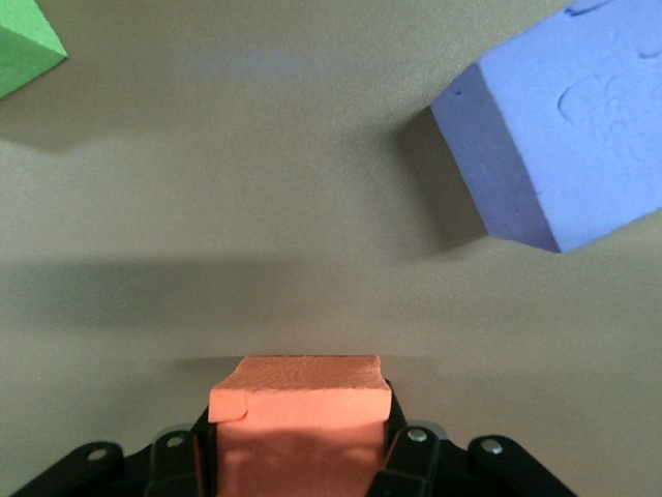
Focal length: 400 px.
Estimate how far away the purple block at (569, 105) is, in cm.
10.5
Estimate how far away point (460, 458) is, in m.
0.110
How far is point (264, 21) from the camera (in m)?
0.160
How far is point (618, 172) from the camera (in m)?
0.106
